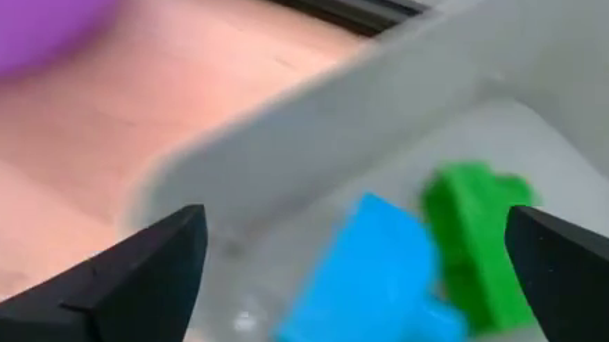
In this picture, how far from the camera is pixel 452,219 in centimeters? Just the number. 17.7
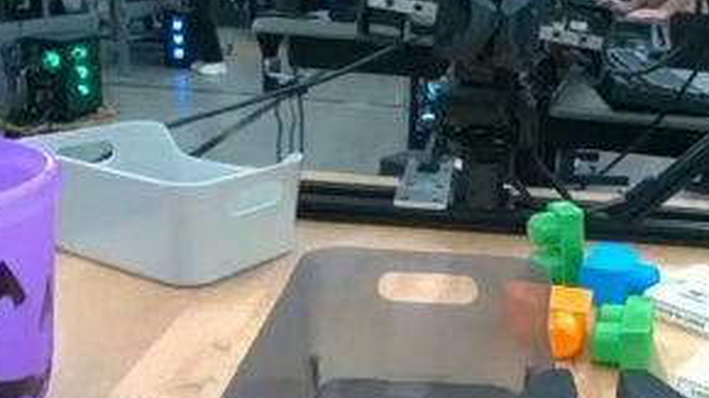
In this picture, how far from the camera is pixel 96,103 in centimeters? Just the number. 473.0
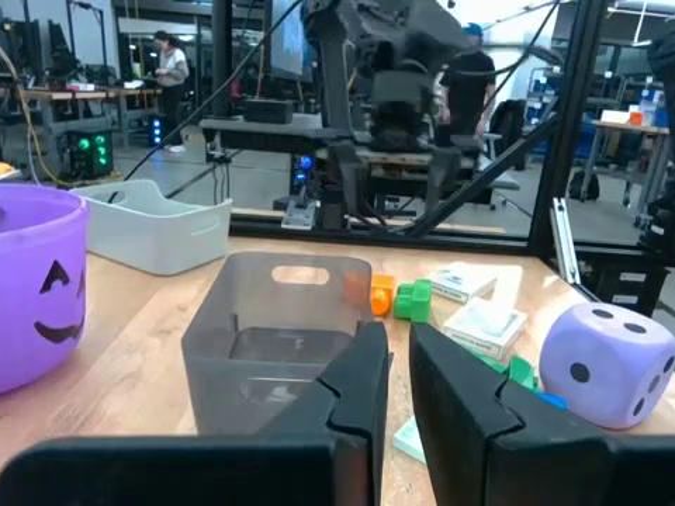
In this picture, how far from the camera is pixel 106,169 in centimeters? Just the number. 435.0
